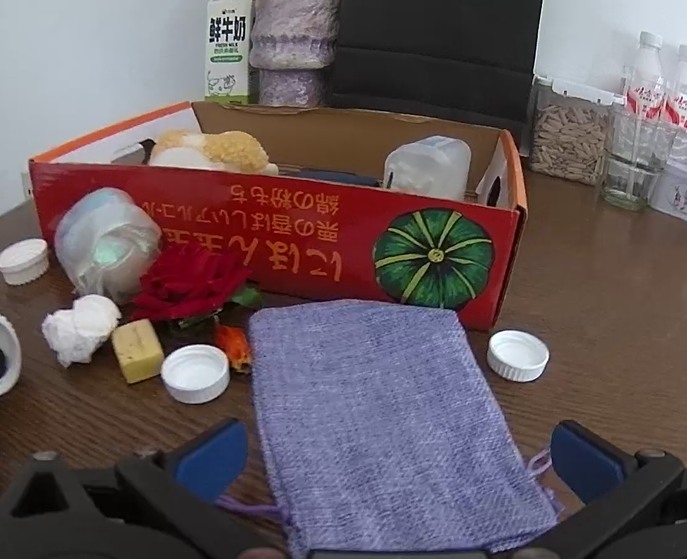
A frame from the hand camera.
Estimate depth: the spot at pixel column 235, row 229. The depth is 9.8 inches.
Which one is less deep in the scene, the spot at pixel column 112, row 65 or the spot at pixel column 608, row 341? I'd say the spot at pixel column 608, row 341.
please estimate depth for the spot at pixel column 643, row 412 About 7.4 inches from the camera.
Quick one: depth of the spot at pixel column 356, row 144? The spot at pixel column 356, row 144 sits about 17.3 inches away.
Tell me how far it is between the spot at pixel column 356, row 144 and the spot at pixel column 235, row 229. Close to 8.9 inches.
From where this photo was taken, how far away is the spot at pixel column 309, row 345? 8.4 inches.
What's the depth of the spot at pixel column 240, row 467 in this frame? The camera is 4.7 inches from the spot at pixel column 240, row 467.
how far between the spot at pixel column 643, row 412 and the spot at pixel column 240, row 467 About 7.4 inches apart.
